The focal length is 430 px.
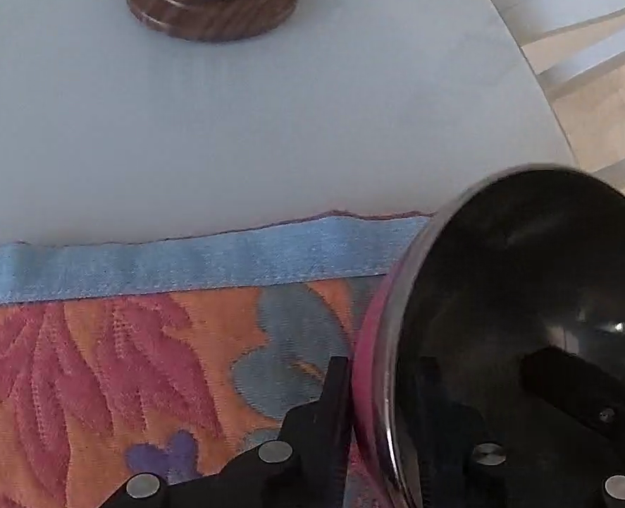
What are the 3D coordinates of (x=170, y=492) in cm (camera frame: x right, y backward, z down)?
(-2.8, -7.0, 4.4)

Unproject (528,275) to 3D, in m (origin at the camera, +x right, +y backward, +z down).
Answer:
(0.076, -0.139, 0.008)

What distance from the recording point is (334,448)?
0.080 meters

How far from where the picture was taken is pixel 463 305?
138 mm

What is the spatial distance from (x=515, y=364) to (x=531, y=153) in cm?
12.9

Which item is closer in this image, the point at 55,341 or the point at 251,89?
the point at 55,341

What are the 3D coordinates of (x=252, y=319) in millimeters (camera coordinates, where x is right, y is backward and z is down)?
(-19, -135, 20)

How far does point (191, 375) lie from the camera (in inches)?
4.87

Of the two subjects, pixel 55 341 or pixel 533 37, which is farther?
pixel 533 37

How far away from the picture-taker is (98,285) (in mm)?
126

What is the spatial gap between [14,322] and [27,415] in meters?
0.029

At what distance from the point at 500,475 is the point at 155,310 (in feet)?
0.345

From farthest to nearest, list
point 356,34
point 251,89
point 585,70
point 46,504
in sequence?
point 585,70 → point 356,34 → point 251,89 → point 46,504

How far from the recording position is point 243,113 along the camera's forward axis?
17.1cm

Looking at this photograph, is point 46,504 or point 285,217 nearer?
point 46,504

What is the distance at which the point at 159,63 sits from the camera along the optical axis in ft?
0.554

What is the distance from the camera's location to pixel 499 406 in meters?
0.138

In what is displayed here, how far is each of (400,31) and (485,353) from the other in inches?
7.14

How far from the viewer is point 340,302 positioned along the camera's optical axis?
14.4 cm

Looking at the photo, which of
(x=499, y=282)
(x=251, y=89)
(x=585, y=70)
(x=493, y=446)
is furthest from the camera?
(x=585, y=70)

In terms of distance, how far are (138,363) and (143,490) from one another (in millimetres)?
57

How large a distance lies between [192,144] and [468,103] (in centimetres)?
14.6

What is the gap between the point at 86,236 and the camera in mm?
134
